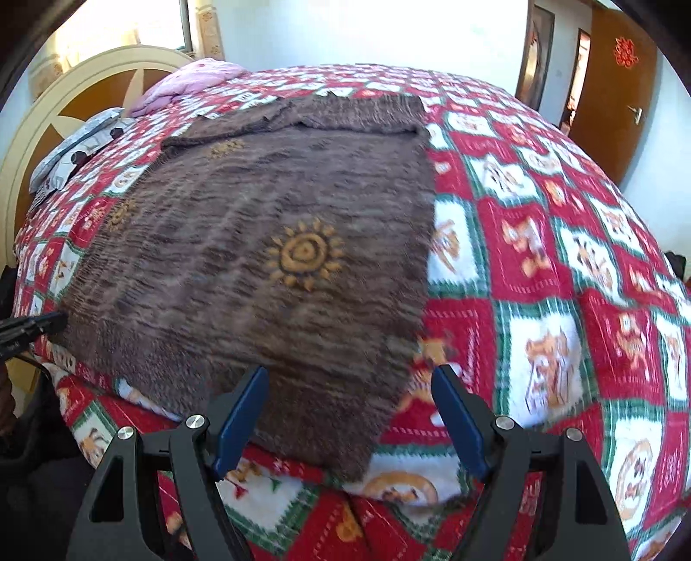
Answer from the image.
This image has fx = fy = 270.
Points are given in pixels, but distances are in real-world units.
The point at <294, 92> and the point at <285, 190> sit about 481mm from each other.
The point at <148, 146> and the point at <131, 242> sit about 366mm from each other.
The point at <379, 169> and the point at <229, 175> sit about 150mm from each other.
Between the point at <131, 242> and the point at <294, 92>, the one more in the foreground is the point at <131, 242>.
Between the point at <229, 175> and the point at <393, 474>, the nearer to the camera turns out to be the point at <393, 474>.
The estimated depth of the point at <285, 190> from the camera is 211mm.
